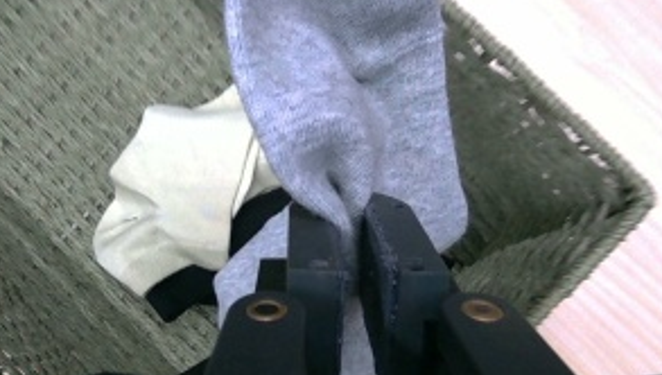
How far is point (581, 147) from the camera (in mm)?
198

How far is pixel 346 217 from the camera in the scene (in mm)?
106

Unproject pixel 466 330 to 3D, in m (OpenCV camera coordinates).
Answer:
(0.019, 0.020, 0.069)

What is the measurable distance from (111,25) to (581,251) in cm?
29.2

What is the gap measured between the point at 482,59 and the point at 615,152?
0.061 metres

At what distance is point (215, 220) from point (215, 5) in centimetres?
14.5

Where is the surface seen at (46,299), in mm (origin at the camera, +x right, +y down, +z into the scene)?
(-174, 68, 286)

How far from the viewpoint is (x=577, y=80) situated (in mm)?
321

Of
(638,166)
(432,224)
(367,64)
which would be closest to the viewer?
(367,64)

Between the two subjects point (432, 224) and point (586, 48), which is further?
point (586, 48)

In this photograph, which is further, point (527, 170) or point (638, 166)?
point (638, 166)

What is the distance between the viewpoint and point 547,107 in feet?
0.644

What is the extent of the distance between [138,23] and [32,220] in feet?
0.460

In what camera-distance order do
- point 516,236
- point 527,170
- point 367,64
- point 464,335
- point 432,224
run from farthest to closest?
point 516,236 > point 527,170 > point 432,224 > point 367,64 > point 464,335

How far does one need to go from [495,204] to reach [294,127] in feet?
0.776

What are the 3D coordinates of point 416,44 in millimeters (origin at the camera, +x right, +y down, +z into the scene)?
(21, -35, 122)

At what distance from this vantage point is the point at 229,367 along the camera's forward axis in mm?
60

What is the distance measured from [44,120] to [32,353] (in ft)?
0.462

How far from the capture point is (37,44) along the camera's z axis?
30.4 cm

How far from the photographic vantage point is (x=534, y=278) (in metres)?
0.207

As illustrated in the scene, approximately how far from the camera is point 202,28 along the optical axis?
0.311m

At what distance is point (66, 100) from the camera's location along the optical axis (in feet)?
0.987

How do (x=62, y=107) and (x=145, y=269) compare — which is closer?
(x=145, y=269)
